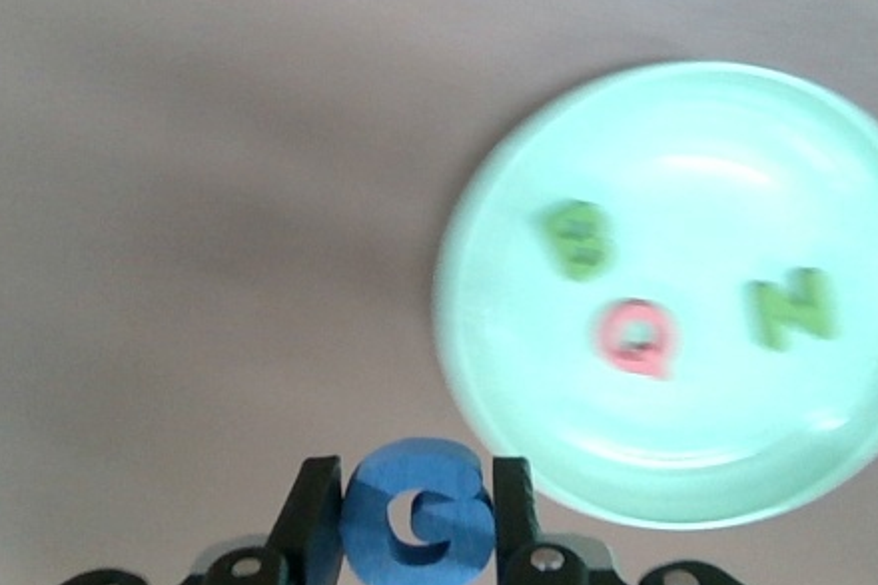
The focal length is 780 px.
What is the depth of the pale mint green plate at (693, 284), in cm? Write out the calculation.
True size ≈ 19.5 cm
Edge pixels: (694, 64), (694, 526)
Size in pixels = 526 - 64 = 462 px
Depth = focal length × true size / size in pixels = 780 × 19.5 / 462 = 32.9 cm
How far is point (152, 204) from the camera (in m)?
0.334
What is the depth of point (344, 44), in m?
0.314
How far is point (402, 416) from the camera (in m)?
0.352
